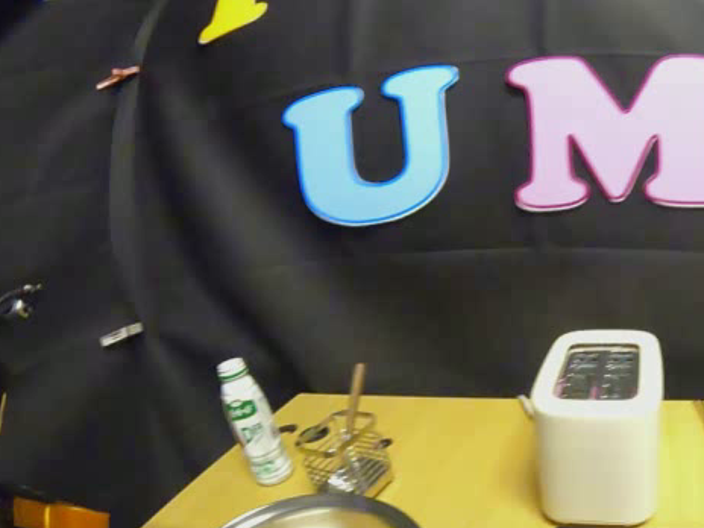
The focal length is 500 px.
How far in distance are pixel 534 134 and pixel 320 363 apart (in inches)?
25.25

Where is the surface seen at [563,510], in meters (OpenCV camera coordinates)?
(0.200, 0.282, 0.400)

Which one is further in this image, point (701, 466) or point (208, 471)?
point (208, 471)

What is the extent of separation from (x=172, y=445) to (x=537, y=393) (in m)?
0.969

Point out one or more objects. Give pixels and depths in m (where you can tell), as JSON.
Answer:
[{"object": "wire holder", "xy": [348, 458]}, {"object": "toaster", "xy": [597, 424], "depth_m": 0.368}, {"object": "drink bottle", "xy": [249, 421], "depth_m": 0.645}]

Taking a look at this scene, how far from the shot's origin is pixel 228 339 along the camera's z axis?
1045mm

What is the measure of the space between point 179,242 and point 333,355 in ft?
1.451

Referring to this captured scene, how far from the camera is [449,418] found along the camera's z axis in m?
0.733

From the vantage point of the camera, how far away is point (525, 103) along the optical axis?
0.773m

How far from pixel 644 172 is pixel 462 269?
372 mm

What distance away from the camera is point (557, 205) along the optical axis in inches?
30.36

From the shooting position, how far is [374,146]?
0.904m

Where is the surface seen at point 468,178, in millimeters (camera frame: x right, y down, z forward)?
(190, -172, 840)

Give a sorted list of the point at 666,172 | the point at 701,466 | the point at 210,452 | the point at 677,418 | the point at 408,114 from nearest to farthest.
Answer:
the point at 701,466 < the point at 677,418 < the point at 666,172 < the point at 408,114 < the point at 210,452

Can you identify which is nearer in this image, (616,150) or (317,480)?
(317,480)

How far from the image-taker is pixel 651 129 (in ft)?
2.212

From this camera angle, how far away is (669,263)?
690 mm

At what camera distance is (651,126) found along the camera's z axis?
0.674 meters
